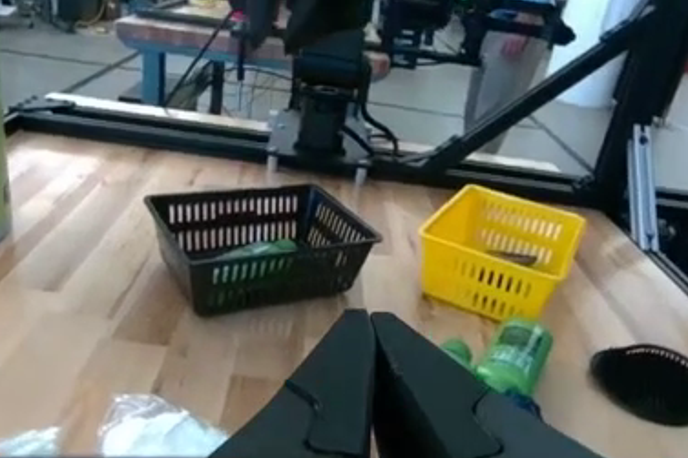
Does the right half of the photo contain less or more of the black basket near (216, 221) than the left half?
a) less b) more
a
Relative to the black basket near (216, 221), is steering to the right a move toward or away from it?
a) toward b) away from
b
